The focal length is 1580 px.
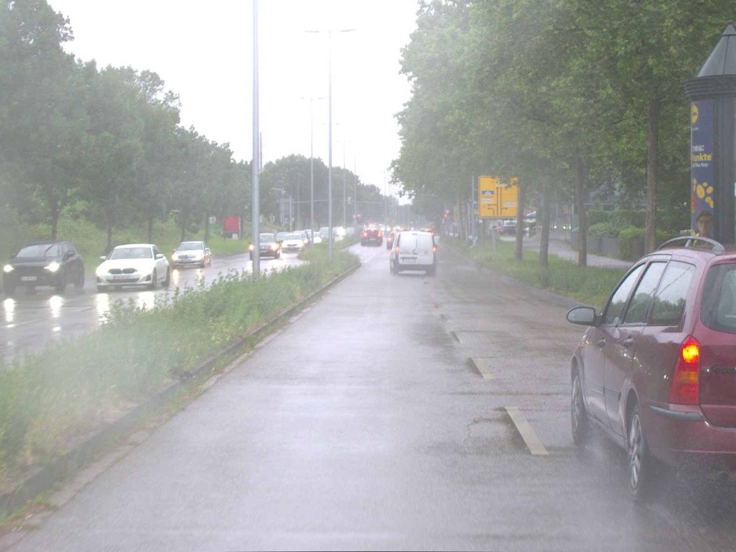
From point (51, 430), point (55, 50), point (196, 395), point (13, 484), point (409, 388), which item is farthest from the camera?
point (55, 50)

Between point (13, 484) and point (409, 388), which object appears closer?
point (13, 484)

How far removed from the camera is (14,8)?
6076cm

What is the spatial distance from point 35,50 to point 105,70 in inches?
700

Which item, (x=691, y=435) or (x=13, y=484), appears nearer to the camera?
(x=691, y=435)

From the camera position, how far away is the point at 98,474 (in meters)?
9.85

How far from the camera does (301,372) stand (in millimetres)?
17342

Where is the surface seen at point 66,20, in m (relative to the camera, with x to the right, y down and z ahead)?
(-11.94, -10.04, 62.36)

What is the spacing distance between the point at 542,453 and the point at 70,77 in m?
56.7

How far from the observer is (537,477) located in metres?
10.2

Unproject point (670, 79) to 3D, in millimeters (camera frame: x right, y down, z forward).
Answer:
(6952, -4485, 36220)

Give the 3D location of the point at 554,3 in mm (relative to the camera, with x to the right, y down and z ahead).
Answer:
(4185, -6063, 35368)

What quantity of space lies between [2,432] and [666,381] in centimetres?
360

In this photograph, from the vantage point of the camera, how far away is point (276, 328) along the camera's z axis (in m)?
23.3

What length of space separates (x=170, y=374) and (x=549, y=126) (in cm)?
4446

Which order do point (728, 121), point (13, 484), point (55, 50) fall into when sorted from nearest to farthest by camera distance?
point (13, 484), point (728, 121), point (55, 50)

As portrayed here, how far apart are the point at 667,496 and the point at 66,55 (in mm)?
56355

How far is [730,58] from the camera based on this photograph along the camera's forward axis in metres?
29.0

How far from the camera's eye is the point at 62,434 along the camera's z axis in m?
9.80

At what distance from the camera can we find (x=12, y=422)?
8847mm

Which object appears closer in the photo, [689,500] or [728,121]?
[689,500]

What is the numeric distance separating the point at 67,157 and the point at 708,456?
5636 cm

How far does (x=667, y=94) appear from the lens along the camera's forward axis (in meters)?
35.7
